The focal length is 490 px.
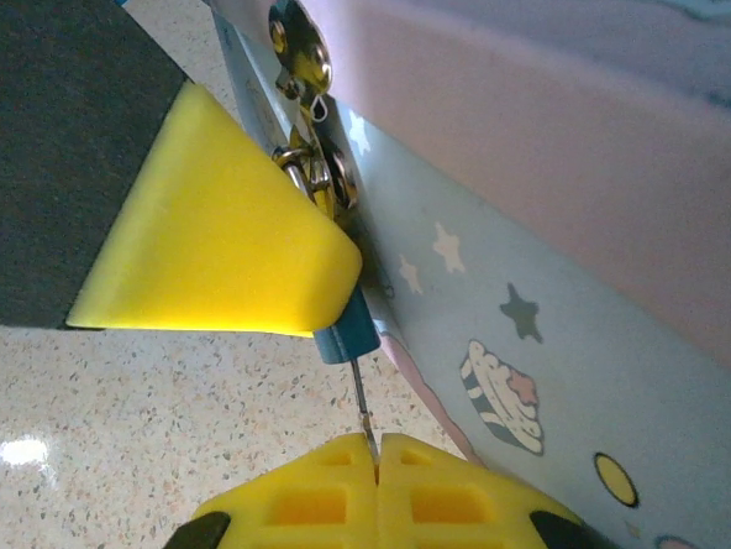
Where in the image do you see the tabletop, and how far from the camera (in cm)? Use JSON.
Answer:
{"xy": [124, 397], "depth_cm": 24.1}

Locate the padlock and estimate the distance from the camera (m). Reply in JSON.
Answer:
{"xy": [342, 178], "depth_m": 0.080}

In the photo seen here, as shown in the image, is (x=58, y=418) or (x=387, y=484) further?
(x=58, y=418)

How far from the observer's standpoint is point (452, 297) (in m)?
0.068

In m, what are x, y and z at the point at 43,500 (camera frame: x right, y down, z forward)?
(-0.158, 0.111, 0.235)

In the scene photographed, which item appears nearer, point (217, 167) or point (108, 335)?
point (217, 167)

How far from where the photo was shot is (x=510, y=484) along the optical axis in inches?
2.76

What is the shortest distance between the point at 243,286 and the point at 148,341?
0.207 meters

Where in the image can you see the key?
[362, 408]

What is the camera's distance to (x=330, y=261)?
0.255ft

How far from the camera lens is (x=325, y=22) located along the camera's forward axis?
64 mm

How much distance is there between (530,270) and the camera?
0.168ft

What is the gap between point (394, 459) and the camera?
0.259 ft

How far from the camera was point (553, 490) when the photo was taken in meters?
0.067

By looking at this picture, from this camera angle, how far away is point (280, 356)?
20.7 cm

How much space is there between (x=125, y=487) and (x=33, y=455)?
0.256 feet

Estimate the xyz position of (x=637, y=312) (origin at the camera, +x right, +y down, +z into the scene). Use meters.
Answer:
(0.024, 0.003, 0.042)

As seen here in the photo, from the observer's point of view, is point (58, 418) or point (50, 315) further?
point (58, 418)

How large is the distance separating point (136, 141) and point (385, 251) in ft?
0.131

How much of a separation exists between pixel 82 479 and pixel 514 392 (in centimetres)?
24.2
